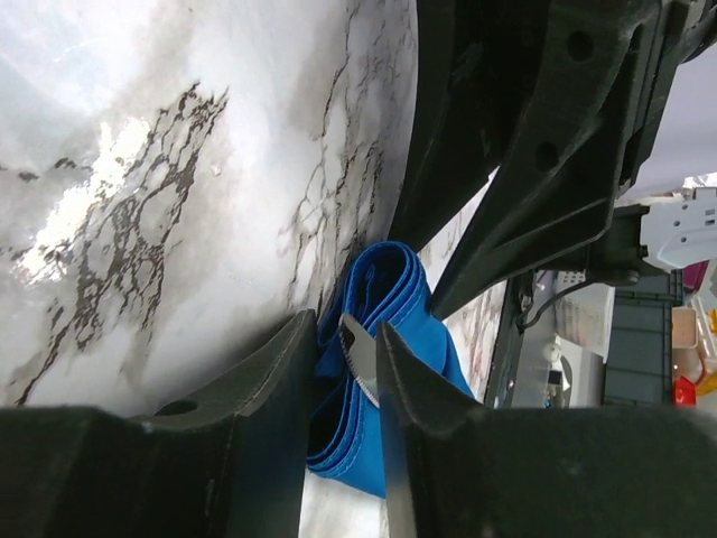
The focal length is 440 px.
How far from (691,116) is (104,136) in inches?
33.16

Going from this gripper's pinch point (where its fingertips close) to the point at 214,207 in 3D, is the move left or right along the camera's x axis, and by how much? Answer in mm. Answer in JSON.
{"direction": "left", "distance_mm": 32}

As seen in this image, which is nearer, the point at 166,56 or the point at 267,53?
the point at 166,56

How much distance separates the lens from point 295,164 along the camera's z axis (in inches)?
5.64

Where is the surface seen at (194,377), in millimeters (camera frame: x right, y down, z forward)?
(-43, 27, 113)

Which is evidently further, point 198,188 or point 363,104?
point 363,104

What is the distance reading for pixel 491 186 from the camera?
0.15m

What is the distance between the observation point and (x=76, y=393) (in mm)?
87

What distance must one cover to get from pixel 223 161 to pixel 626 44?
104mm

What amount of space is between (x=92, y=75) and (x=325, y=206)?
86 millimetres

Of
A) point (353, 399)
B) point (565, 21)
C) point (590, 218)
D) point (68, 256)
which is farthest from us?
point (590, 218)

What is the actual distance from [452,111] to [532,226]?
5.3cm

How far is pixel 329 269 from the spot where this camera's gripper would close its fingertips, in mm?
27

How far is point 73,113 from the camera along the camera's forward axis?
0.272 ft

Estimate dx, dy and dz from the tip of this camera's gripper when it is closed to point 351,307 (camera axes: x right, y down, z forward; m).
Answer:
(0.002, -0.006, 0.016)

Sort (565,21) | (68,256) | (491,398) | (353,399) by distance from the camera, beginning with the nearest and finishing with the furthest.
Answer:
1. (68,256)
2. (565,21)
3. (353,399)
4. (491,398)

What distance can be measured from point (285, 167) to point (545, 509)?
0.12 m

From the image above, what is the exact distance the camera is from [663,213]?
1.489 ft

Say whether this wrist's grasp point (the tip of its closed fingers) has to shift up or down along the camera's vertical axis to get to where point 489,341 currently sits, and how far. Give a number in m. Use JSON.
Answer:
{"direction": "down", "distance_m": 0.045}

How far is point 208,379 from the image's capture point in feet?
0.39

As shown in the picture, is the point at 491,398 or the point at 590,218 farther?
the point at 491,398

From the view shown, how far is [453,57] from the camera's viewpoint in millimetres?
147

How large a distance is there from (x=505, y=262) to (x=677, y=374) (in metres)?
2.48

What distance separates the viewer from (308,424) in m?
0.14

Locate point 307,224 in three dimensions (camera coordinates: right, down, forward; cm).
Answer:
(-1.9, -1.7, 15.1)

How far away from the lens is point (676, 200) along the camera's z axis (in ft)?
1.75

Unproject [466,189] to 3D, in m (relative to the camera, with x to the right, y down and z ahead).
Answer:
(0.047, -0.038, 0.198)
